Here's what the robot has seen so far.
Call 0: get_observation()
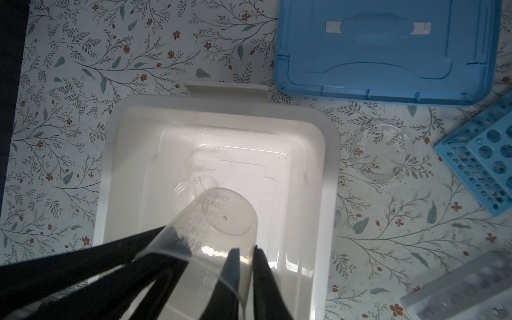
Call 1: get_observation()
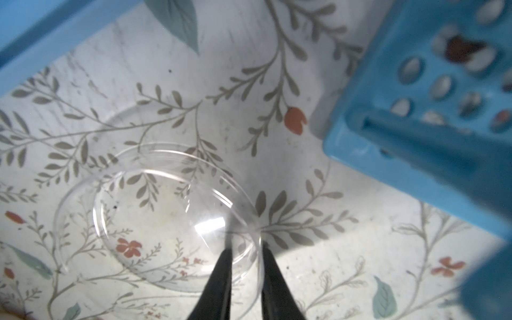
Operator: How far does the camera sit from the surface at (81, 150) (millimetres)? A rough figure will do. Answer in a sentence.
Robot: It's about 81 millimetres away.
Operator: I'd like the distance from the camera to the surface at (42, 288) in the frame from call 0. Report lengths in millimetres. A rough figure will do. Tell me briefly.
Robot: 65 millimetres.
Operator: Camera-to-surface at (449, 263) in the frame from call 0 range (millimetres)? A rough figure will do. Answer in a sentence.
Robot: I'd estimate 286 millimetres.
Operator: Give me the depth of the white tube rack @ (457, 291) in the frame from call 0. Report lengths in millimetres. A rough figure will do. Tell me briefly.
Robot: 272 millimetres from the camera.
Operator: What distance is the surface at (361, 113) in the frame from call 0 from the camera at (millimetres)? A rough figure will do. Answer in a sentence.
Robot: The surface at (361, 113) in the frame from call 0 sits about 315 millimetres away.
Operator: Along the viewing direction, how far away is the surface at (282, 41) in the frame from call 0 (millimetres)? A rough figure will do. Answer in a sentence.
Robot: I'd estimate 331 millimetres.
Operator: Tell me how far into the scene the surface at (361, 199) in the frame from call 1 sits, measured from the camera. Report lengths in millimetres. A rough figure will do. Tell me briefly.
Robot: 80 millimetres or so.
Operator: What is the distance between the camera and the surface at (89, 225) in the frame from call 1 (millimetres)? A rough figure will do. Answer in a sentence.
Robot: The depth is 97 millimetres.
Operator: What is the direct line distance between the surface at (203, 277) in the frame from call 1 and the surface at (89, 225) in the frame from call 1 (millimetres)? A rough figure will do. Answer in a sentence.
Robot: My estimate is 68 millimetres.
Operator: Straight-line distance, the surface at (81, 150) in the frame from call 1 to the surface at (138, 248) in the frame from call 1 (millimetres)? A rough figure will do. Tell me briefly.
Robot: Looks like 56 millimetres.
